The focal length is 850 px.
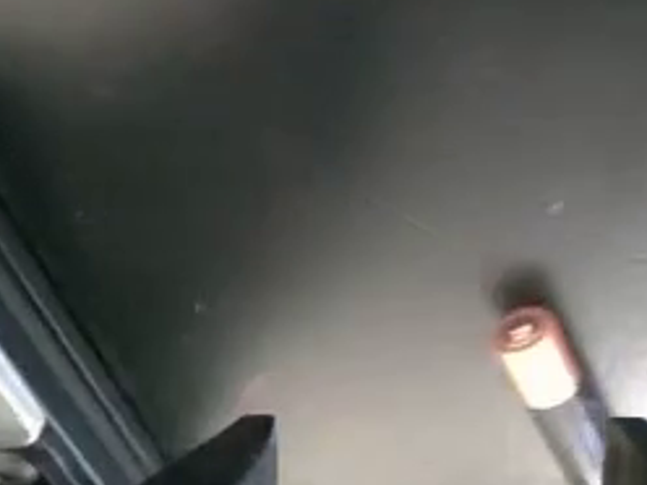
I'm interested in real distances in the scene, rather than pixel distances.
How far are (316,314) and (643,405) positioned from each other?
0.059 meters

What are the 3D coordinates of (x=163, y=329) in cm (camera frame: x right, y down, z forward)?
(-2.9, 1.6, 15.5)

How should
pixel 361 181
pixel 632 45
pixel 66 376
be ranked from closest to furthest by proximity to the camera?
pixel 632 45 → pixel 361 181 → pixel 66 376

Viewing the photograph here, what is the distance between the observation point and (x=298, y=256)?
5.45 inches

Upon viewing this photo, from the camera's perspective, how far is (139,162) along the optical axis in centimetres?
13.3

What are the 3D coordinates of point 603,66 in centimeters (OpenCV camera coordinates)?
(3.6, -2.2, 10.9)

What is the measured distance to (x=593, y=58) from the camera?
0.109 m

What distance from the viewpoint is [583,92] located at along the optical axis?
11.2 cm

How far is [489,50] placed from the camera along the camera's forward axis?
0.111m

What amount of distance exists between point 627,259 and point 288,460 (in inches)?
3.27

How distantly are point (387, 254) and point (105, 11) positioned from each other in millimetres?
54

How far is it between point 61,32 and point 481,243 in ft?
0.223

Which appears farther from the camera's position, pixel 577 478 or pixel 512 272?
pixel 577 478

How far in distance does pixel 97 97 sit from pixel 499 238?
0.063m

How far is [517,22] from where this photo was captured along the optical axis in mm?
108

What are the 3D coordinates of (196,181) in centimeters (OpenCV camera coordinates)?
(-1.9, -0.9, 13.4)

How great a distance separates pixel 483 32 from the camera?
0.110 meters

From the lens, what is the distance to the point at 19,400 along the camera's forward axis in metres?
0.138

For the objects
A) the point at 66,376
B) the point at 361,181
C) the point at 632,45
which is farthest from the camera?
the point at 66,376

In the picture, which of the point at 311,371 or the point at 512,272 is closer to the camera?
the point at 512,272

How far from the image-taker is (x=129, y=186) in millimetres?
137

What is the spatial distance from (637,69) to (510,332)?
1.87 inches
